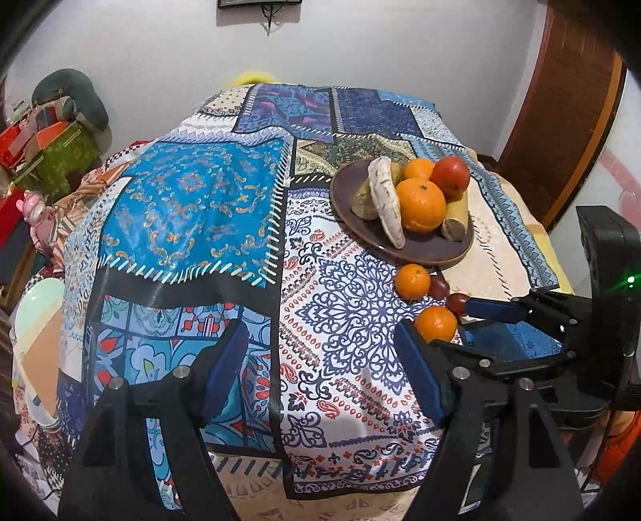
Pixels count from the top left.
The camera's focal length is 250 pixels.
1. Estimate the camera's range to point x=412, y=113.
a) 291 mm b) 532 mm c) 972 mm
b)
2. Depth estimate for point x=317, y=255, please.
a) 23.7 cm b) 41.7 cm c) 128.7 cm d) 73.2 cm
a)
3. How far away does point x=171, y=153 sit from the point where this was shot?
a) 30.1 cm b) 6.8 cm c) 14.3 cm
a)
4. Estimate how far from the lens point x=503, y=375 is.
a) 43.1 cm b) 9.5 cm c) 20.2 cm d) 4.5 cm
b)
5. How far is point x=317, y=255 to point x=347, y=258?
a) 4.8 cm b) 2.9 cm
b)
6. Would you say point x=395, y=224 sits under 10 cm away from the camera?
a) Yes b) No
b)
